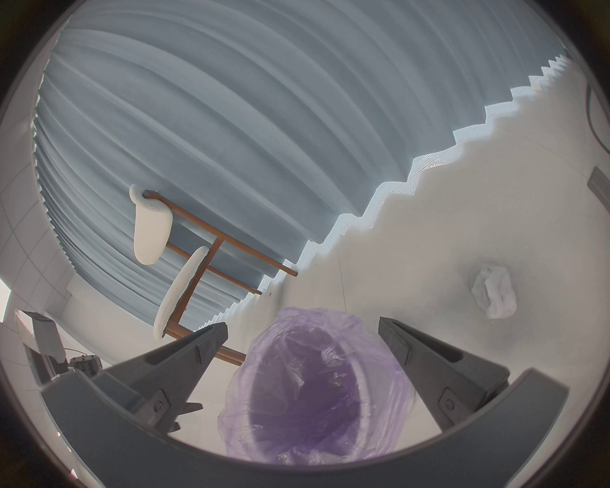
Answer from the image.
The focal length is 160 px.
[request] Camera distance of the point at (211,173)? Roughly is fine.
[reply] 58 cm, roughly.
[request] For this image, is the point at (199,106) less than 30 cm away from the camera?
[reply] no
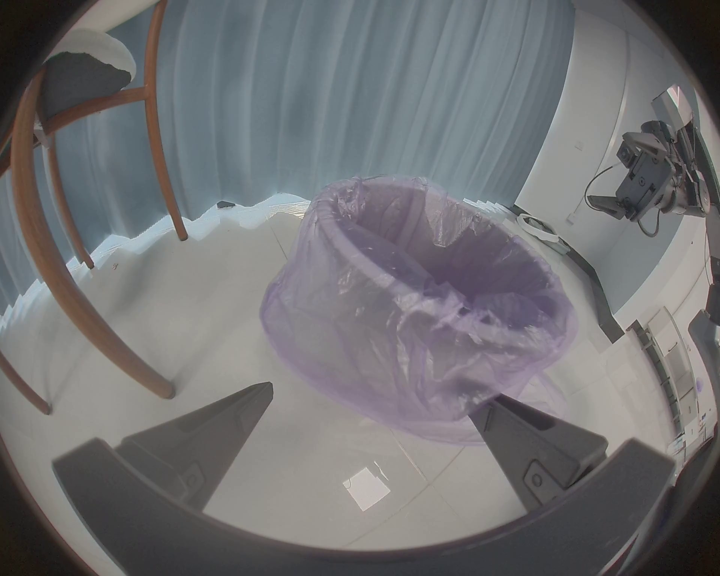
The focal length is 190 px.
[request] Camera distance of the point at (273,120)? Roughly is fine.
[reply] 44 cm, roughly.
[request] For this image, is the point at (255,158) less than 70 cm away from the camera?
[reply] yes
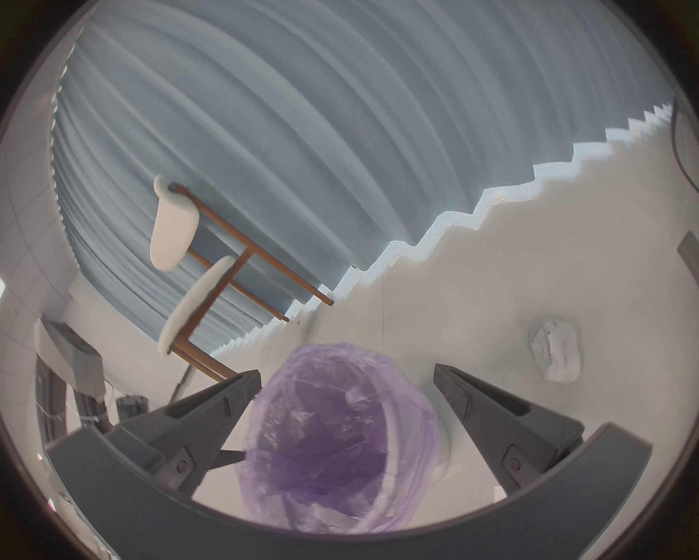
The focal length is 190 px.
[request] Camera distance of the point at (224,262)? Roughly is fine.
[reply] 50 cm, roughly.
[request] For this image, is the point at (476,206) less than 30 cm away from the camera?
[reply] no
